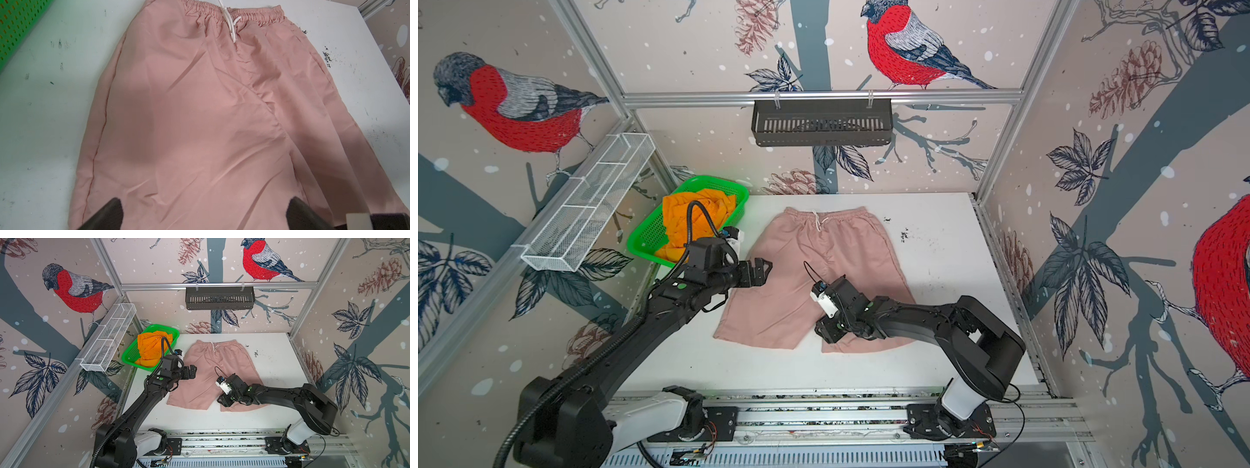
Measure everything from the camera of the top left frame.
what correction lines the end effector up with the green basket at [2, 27]? horizontal and vertical
(Unit: m)
Translate 0.226 metres to the left and 0.079 metres up.

What's the forward offset of the green basket at [2, 27] from the fingertips along the tool axis? (Unit: m)
0.151 metres more.

